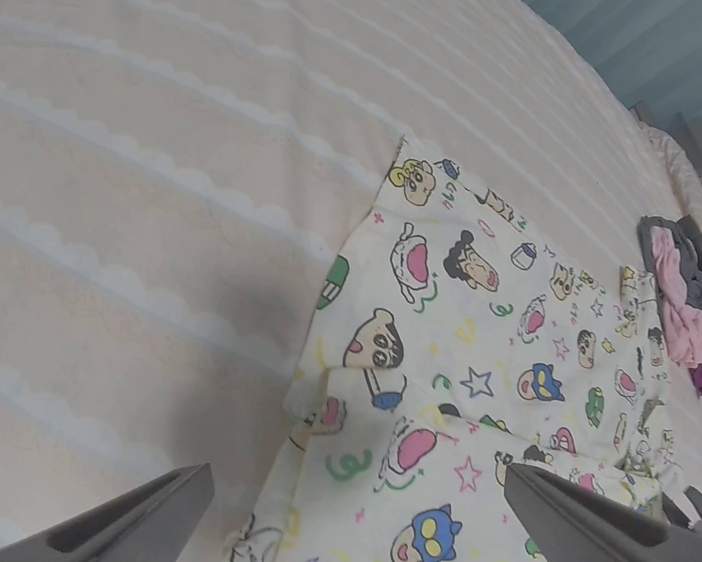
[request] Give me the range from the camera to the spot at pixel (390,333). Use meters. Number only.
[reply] 0.205
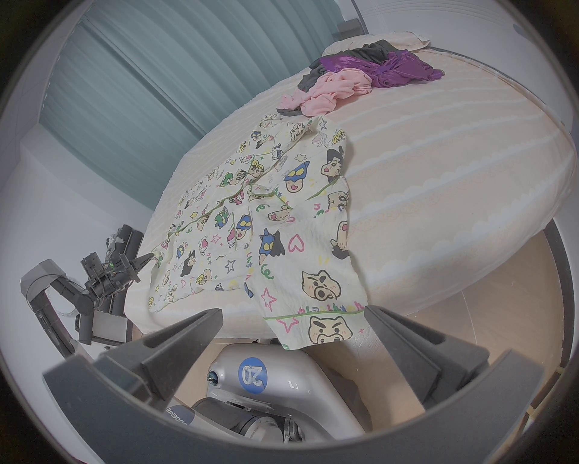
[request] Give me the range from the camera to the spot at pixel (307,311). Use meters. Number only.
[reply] 0.171
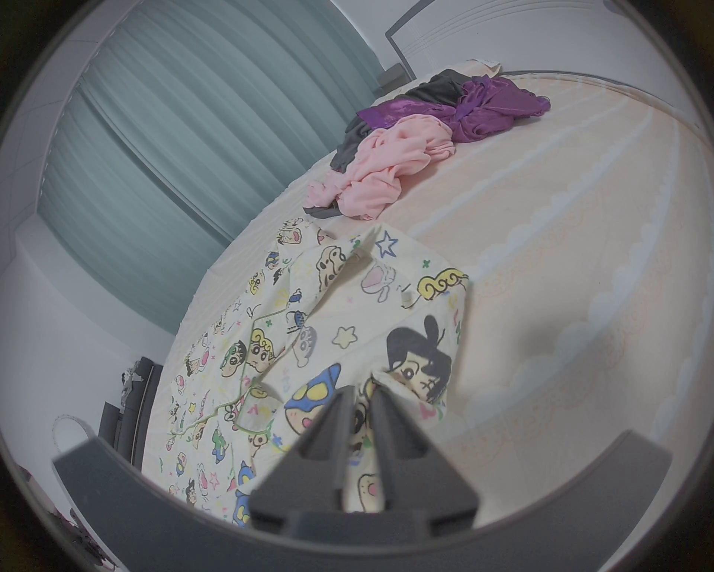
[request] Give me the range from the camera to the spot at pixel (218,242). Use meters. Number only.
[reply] 1.345
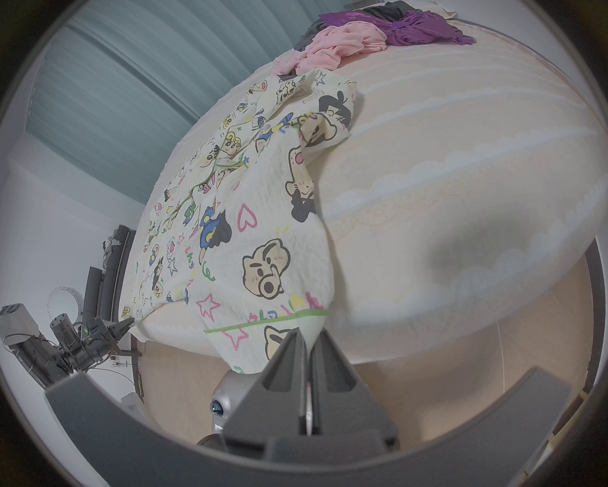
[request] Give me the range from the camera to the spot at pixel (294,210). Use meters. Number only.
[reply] 0.113
